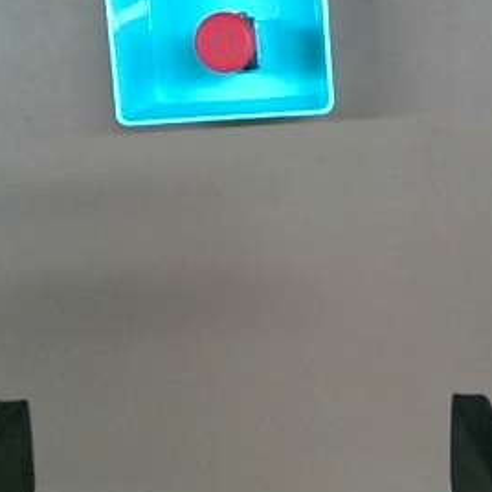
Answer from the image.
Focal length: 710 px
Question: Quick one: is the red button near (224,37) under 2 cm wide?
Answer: No

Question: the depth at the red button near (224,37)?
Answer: Approximately 0.450 m

